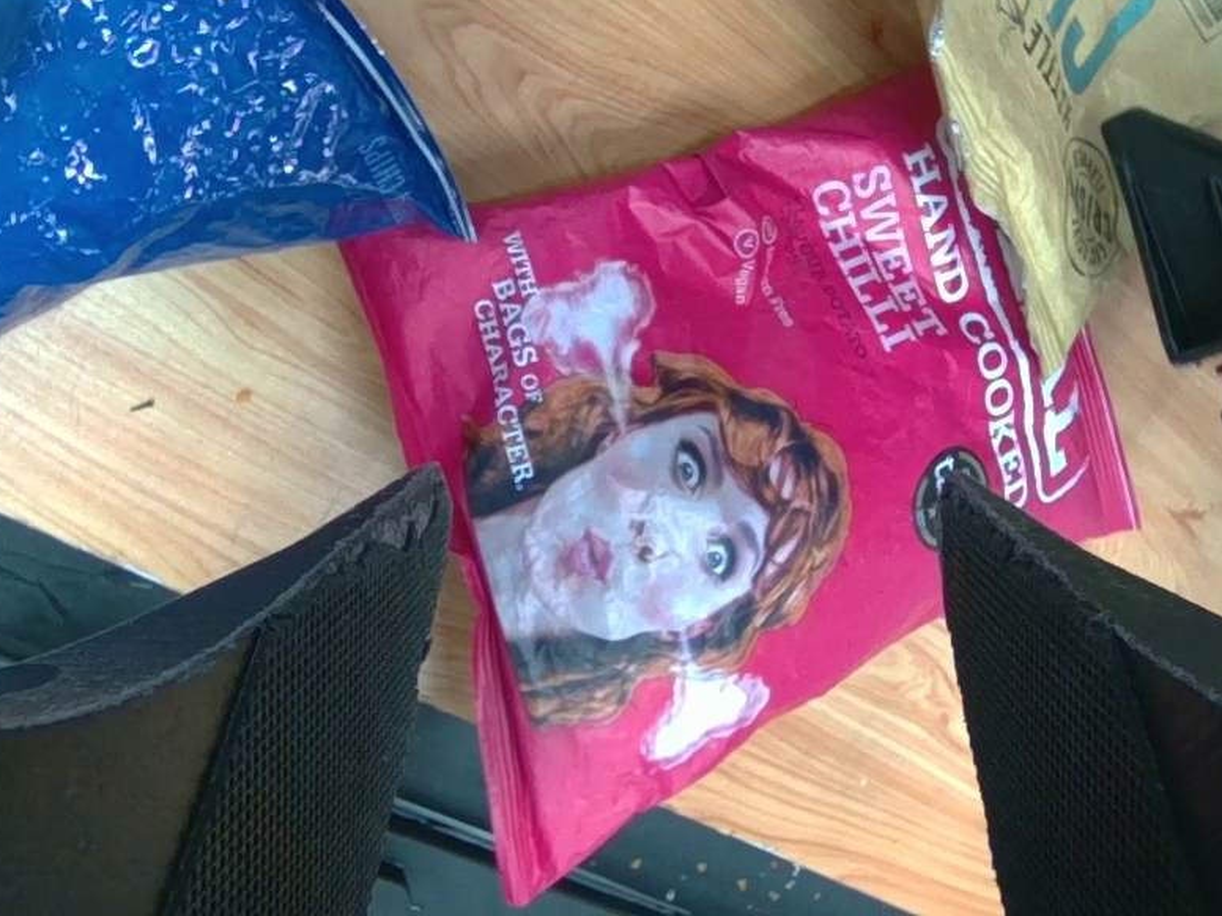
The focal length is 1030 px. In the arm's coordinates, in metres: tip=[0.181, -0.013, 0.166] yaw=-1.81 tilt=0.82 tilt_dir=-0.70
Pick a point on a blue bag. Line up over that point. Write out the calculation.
Blue bag: at (77, 43)
Going straight down, the gripper lands at: (486, 364)
Offset right in the image ≈ -0.081 m
Offset up in the image ≈ 0.070 m
Image right, in the arm's axes = (cos(yaw), sin(yaw)) = (cos(-1.81), sin(-1.81)) = (-0.237, -0.972)
Image up, in the arm's axes = (-sin(yaw), cos(yaw)) = (0.972, -0.237)
Move = offset right · image right + offset up · image up = -0.081 · (-0.237, -0.972) + 0.070 · (0.972, -0.237) = (0.087, 0.062) m
Goal = tip + move = (0.181, -0.013) + (0.087, 0.062) = (0.268, 0.049) m
Length of the move = √(0.087² + 0.062²) = 0.107 m
Lined up to begin with (within 0.02 m)? 0.107 ≥ 0.02, so no
